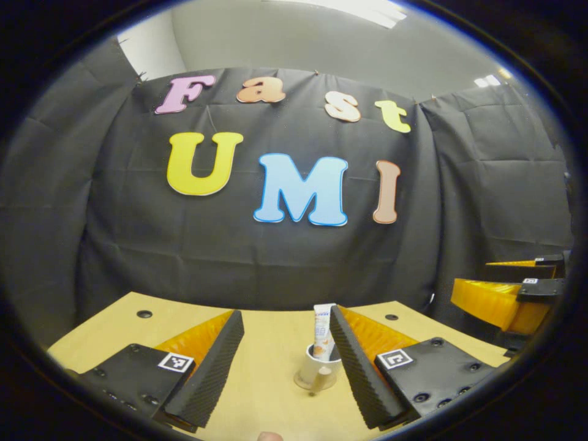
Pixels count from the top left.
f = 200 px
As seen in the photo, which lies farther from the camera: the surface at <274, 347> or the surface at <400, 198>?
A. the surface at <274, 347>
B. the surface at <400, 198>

B.

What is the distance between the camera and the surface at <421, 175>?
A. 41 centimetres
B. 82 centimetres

B.

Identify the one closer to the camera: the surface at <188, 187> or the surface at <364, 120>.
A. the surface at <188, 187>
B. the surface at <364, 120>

A.

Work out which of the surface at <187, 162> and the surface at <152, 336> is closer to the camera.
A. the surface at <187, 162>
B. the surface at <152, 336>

B.

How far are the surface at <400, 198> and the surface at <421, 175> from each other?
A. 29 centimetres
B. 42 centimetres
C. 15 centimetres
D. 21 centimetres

D.

